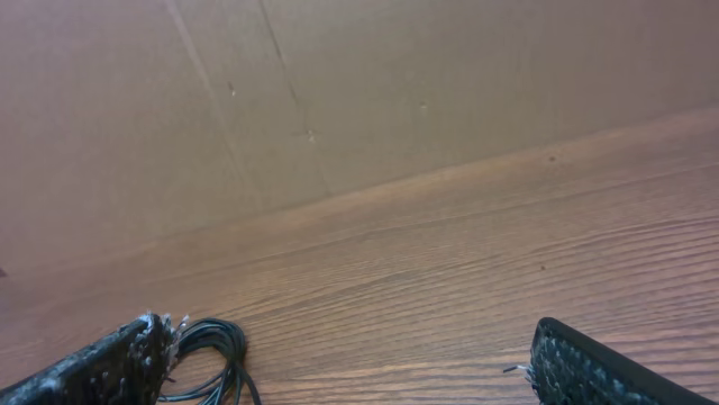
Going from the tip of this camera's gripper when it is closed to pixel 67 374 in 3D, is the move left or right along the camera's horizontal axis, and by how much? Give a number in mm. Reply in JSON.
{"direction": "left", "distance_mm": 49}

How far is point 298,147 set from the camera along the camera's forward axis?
24.87 inches

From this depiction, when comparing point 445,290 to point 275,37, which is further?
point 275,37

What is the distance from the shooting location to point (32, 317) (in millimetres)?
609

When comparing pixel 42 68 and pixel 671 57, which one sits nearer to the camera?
pixel 671 57

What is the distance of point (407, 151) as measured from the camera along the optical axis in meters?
0.613

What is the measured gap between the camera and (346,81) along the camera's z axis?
574 millimetres

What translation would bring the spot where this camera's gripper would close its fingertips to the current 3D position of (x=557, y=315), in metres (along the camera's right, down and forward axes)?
(0.165, 0.059, 0.202)

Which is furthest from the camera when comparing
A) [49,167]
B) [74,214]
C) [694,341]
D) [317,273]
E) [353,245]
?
[74,214]

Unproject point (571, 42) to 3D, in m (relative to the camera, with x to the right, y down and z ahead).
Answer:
(0.307, -0.226, 0.515)

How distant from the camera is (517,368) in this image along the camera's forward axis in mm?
268

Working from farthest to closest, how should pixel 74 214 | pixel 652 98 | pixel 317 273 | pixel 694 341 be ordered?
pixel 74 214 > pixel 652 98 > pixel 317 273 > pixel 694 341

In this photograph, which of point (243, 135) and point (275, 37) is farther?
point (243, 135)

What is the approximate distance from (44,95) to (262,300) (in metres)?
0.570

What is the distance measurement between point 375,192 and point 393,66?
7.99 inches

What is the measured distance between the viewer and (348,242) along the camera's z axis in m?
0.503

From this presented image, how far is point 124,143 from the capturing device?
663mm

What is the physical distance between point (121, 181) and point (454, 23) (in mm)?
660

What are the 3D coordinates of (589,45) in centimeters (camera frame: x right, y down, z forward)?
(33.2, -22.1, 51.4)

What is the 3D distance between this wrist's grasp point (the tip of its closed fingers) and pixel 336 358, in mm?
260

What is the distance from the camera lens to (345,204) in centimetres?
61.7

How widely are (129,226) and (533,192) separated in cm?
75.2

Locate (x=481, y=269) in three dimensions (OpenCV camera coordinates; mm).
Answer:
(128, 70, 373)

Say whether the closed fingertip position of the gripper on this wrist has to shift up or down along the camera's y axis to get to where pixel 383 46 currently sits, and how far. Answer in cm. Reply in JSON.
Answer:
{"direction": "up", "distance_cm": 26.6}

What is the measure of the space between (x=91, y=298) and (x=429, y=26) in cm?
69.3

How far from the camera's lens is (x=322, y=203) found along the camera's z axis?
65.1 cm

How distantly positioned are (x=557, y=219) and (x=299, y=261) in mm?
323
